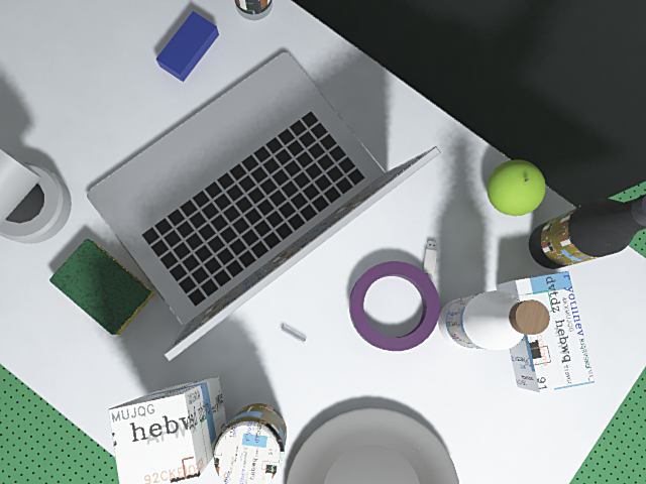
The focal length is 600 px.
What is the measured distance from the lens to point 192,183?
74.7 cm

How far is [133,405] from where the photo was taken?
1.669ft

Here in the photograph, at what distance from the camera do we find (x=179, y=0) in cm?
79.7

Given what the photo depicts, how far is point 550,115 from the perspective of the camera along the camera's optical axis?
126.6cm

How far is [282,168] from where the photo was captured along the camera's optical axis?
75.3 centimetres

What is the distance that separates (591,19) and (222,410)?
0.828 metres

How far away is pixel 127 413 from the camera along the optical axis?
508mm

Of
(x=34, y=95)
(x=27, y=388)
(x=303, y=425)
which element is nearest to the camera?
(x=303, y=425)

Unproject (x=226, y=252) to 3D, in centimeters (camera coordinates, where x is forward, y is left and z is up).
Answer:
(73.3, 11.8, -1.3)

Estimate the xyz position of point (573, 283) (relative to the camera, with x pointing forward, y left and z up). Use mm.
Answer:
(755, -316, -53)

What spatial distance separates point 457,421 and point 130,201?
48.3 cm

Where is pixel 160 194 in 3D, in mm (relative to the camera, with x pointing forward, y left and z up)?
(743, 201, 60)

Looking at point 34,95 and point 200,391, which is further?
point 34,95

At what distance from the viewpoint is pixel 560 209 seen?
0.770 m

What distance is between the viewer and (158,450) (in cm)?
50.4

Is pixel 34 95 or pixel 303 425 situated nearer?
pixel 303 425

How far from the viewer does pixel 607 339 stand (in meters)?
0.745

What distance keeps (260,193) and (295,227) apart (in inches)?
2.40

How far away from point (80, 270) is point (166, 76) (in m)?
0.273

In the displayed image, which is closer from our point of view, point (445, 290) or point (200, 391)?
point (200, 391)

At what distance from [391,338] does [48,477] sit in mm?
1098

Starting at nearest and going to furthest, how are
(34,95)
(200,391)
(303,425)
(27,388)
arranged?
(200,391) → (303,425) → (34,95) → (27,388)

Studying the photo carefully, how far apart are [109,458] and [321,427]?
3.051 feet
